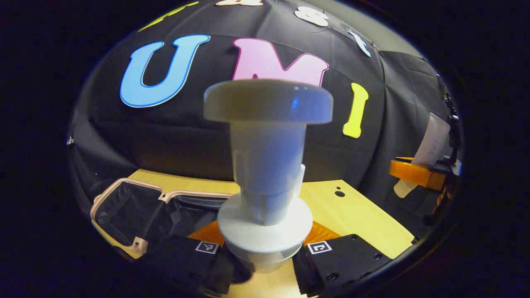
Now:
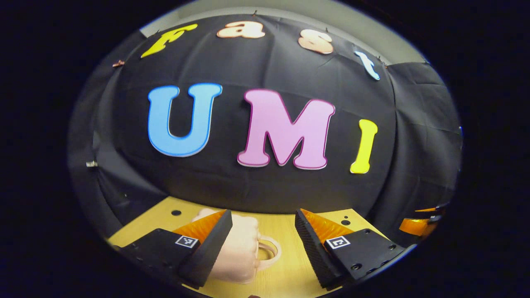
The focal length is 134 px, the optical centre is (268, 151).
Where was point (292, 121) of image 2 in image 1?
[284, 68]
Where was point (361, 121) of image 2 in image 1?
[353, 84]
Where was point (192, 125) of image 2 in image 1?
[169, 70]
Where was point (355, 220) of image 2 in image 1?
[348, 192]
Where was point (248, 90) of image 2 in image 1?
[238, 38]
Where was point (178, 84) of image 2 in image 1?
[164, 39]
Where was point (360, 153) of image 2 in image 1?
[352, 115]
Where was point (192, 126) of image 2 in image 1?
[168, 72]
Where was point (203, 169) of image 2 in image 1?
[175, 121]
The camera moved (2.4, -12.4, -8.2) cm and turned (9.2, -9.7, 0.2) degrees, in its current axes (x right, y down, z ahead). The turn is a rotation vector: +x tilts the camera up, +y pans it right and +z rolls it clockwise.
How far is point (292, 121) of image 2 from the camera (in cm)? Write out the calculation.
In image 1: (284, 68)
Lens distortion: too large to triangulate
Depth ≈ 46.9 cm
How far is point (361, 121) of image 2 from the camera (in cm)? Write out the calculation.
In image 1: (353, 84)
Lens distortion: too large to triangulate
Depth ≈ 50.7 cm
